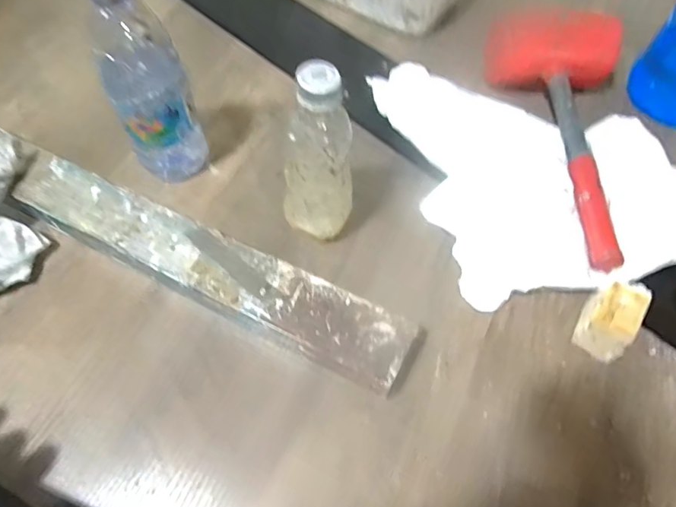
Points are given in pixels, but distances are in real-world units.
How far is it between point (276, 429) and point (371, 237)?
0.196 meters

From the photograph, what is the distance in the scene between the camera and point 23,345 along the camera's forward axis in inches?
14.94

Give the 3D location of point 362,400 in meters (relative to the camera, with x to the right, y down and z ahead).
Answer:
(0.019, 0.117, 0.366)

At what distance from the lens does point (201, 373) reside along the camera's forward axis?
0.378 meters

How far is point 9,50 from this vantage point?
57.1 cm

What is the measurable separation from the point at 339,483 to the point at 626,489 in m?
0.217

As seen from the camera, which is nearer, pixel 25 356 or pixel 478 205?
pixel 25 356

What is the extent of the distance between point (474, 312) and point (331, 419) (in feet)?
0.516

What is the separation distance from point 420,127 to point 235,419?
0.334 meters

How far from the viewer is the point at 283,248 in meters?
0.443

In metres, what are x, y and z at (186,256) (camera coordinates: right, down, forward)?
(-0.129, 0.003, 0.388)

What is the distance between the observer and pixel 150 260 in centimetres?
38.3

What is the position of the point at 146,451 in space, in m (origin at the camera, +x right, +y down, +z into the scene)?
(-0.146, 0.151, 0.345)

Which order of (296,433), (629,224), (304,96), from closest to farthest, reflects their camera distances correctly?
(304,96), (296,433), (629,224)

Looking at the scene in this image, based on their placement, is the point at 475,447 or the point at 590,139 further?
the point at 590,139

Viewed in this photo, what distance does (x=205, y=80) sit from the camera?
1.770 feet

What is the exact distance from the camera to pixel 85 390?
1.201ft

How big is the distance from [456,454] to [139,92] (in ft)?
1.254

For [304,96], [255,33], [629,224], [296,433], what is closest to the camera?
[304,96]

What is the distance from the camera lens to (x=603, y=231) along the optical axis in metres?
0.421

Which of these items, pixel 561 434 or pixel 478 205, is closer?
pixel 561 434

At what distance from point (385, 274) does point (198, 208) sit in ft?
0.647

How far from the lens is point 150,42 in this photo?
0.356m
